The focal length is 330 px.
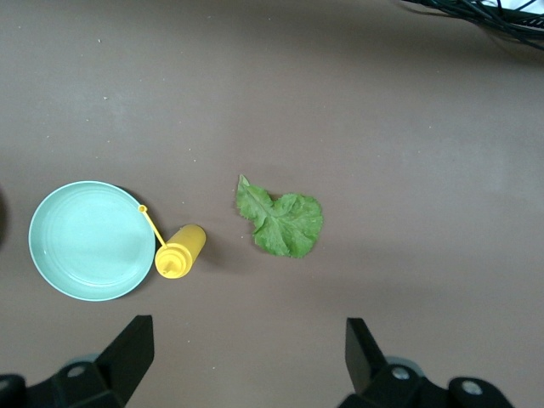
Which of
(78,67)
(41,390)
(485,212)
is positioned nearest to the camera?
(41,390)

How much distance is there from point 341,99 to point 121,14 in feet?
1.235

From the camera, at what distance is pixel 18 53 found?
513 millimetres

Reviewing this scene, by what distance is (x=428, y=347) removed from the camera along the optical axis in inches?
24.10

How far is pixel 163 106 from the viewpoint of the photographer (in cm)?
53.4

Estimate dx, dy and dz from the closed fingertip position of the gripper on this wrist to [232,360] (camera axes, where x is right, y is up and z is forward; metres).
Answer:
(-0.065, -0.222, 0.429)

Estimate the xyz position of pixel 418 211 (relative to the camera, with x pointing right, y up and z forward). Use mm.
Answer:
(256, -10, 580)

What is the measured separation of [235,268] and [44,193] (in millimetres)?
339

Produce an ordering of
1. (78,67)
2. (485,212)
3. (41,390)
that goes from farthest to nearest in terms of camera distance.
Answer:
(485,212) → (78,67) → (41,390)

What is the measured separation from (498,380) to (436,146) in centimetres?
46.9

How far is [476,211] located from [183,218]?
0.518m

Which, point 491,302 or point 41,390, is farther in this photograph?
point 491,302

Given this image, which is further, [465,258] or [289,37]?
[465,258]

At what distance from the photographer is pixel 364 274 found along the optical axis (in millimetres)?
588

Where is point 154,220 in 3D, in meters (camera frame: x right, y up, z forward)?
(-0.202, -0.025, 0.555)

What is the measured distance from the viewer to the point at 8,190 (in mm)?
535

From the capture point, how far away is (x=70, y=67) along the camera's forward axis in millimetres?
519

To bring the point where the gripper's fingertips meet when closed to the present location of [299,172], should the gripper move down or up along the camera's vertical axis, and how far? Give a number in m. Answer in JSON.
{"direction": "up", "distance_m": 0.115}

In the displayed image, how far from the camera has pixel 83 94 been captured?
0.525m

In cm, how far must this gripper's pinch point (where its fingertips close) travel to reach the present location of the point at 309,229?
41.1

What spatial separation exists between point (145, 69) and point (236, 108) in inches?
6.20

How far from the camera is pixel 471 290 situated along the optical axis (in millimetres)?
604

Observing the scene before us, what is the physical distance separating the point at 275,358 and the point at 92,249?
37.3cm

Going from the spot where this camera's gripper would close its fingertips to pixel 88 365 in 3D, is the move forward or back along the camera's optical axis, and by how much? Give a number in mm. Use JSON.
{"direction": "back", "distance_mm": 56}

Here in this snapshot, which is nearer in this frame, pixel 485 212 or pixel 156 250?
pixel 156 250

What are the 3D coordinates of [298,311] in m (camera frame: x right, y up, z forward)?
(0.044, -0.190, 0.589)

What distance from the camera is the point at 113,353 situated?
4.60 inches
